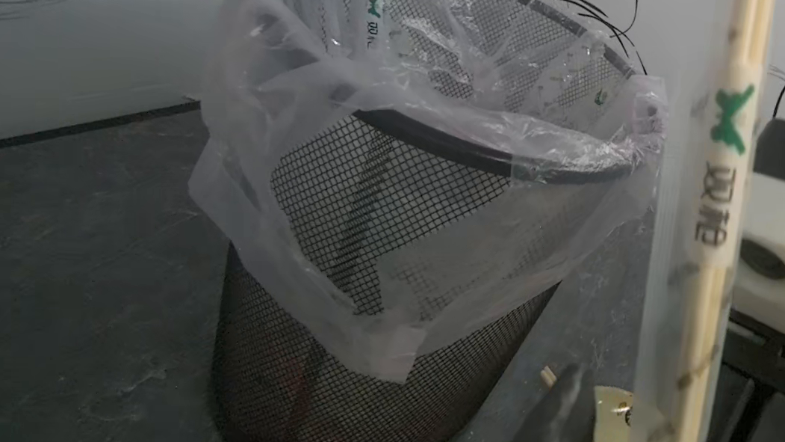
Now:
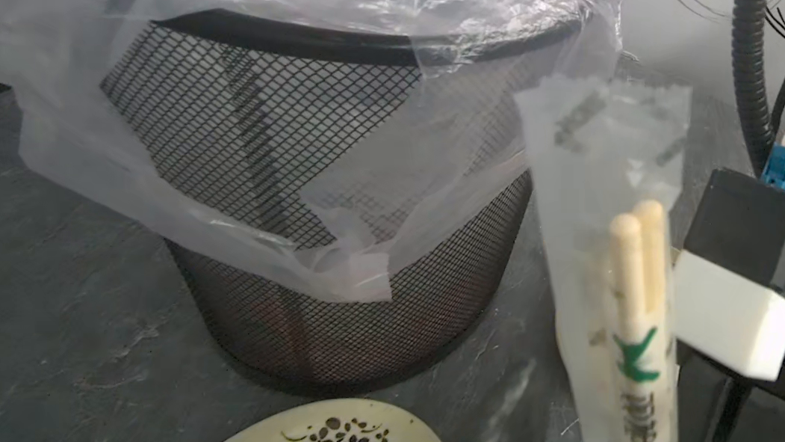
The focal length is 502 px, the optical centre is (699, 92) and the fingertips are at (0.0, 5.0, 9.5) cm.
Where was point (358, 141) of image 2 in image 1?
[437, 228]
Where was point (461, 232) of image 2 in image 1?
[480, 333]
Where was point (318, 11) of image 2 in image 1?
[455, 123]
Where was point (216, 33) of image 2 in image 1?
[378, 123]
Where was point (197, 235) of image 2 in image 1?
[280, 277]
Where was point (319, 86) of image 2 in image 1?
[429, 177]
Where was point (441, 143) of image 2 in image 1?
[498, 244]
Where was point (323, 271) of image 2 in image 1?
[370, 334]
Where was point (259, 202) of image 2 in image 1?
[337, 262]
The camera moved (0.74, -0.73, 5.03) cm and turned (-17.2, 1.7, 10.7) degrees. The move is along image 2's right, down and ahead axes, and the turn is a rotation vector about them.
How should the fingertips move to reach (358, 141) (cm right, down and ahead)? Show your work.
In image 1: (437, 228)
Lens distortion: small
Without the rotation = (437, 228) rotated by (17.2, -1.7, -10.7) degrees = (446, 121)
Shift in x = 446 - 358 = 88 px
Pixels from centre = 446 - 699 = -253 px
Depth = (focal length * move right - pixels from centre * move ahead) / shift = (502 * 0.74 - (-253) * 5.03) / 88 = (371.48 - (-1272.59)) / 88 = 1644.07 / 88 = 18.7 cm
Right of the camera = (x - centre x) * depth / focal length = (358 - 699) * 18.7 / 502 = -12.7 cm
Down from the camera = (y - centre y) * depth / focal length = (141 - 92) * 18.7 / 502 = 1.8 cm
Offset = (right, down, depth) - fingertips = (-12.7, 1.8, 18.7) - (0.0, 5.0, 9.5) = (-12.7, -3.2, 9.2) cm
Is that point where the fingertips would close? no
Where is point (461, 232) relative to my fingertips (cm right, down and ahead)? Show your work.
In image 1: (480, 333)
Lens distortion: small, but non-square pixels can throw off triangulation
Depth by eye ~ 26.7 cm
Right of the camera ~ -12.6 cm
Down from the camera ~ 7.0 cm
Offset = (right, down, depth) - fingertips = (-12.6, 7.0, 26.7) - (0.0, 5.0, 9.5) = (-12.6, 2.0, 17.2) cm
Is that point where the fingertips would close? no
